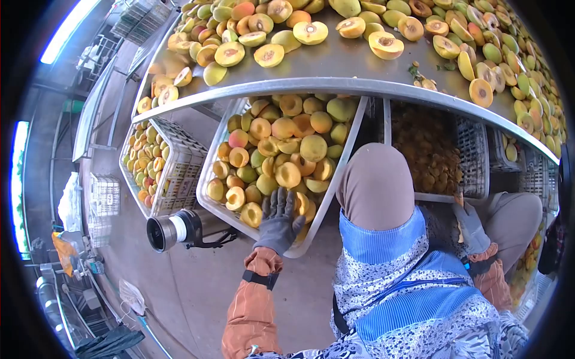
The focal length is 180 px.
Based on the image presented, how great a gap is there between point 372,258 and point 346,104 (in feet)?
1.144

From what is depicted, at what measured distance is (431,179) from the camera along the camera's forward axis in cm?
44.5

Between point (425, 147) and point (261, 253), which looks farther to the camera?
point (425, 147)

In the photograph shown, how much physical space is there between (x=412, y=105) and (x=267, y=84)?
1.956 ft

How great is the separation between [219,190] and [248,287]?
28.8cm

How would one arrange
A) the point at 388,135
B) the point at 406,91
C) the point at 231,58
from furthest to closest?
the point at 388,135 → the point at 231,58 → the point at 406,91

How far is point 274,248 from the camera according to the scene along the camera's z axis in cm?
36.2

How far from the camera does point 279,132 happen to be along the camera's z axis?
17.72 inches

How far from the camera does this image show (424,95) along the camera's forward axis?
0.641ft

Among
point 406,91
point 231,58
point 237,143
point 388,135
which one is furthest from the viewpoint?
point 237,143

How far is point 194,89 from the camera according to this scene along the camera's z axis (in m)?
0.371

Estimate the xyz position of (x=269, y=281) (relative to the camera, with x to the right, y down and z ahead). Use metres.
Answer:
(-0.048, 0.194, 0.334)

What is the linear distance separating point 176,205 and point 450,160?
1.110 meters

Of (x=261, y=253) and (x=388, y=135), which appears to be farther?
(x=388, y=135)

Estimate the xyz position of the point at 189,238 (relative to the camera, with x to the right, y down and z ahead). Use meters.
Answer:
(-0.330, 0.167, 0.497)

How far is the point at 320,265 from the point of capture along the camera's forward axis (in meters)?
0.698

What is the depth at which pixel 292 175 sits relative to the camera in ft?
1.425

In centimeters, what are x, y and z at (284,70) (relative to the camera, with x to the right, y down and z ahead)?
(-1.8, -23.3, 32.2)

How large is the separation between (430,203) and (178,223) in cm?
88.6

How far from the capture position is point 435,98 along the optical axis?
190mm

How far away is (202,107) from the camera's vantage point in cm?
43.1

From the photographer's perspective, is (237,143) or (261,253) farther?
(237,143)

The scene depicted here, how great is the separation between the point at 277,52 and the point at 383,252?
1.321 feet
